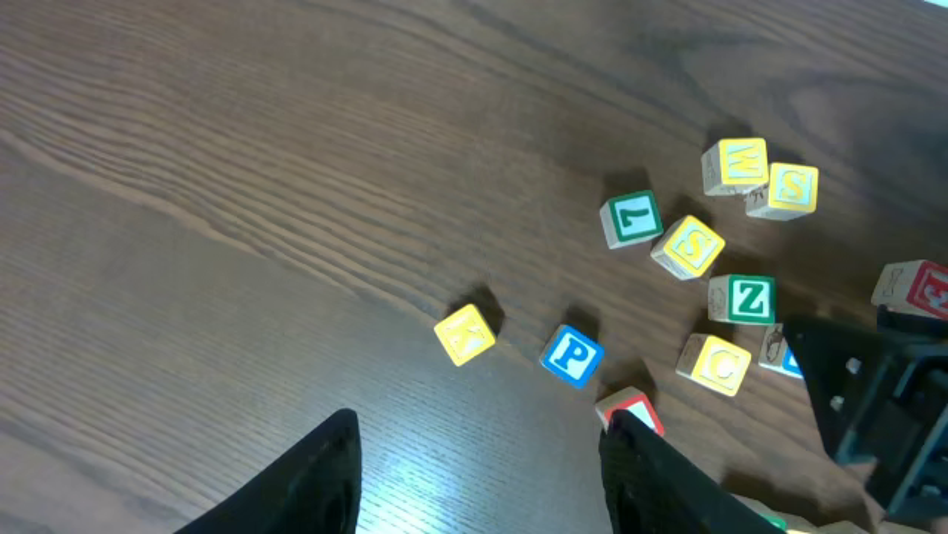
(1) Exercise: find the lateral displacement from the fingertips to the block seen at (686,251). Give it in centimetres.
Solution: 13.5 centimetres to the right
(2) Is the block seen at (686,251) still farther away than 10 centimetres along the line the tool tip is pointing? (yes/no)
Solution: yes
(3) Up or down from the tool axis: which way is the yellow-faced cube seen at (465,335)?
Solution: down
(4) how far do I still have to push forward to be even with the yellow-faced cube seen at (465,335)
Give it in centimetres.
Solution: 18.9 centimetres
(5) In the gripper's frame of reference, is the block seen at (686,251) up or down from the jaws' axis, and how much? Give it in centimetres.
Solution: 5.4 centimetres down
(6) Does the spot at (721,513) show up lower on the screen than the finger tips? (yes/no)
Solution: yes
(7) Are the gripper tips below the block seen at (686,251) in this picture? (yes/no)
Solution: yes
